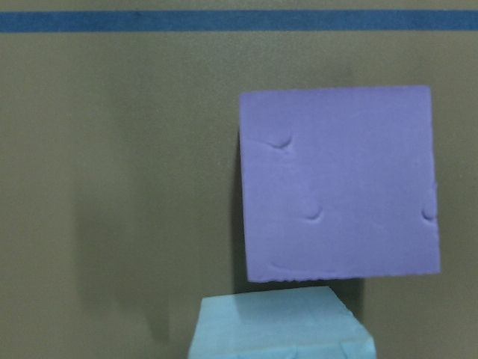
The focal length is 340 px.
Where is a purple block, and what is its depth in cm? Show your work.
Pixel: (339, 186)
Endpoints: (242, 187), (434, 178)
Apparent size = sqrt((434 - 242)^2 + (187 - 178)^2) = 192 px
Physical size: about 6.1 cm
Depth = focal length * physical size / apparent size = 340 * 6.1 / 192 = 10.8 cm
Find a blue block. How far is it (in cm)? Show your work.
Pixel: (302, 323)
Endpoints: (198, 322), (358, 322)
Apparent size = 358 - 198 = 160 px
Physical size: about 6.0 cm
Depth = focal length * physical size / apparent size = 340 * 6.0 / 160 = 12.8 cm
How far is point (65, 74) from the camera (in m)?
0.168
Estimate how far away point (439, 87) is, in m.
0.170
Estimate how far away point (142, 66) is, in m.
0.168
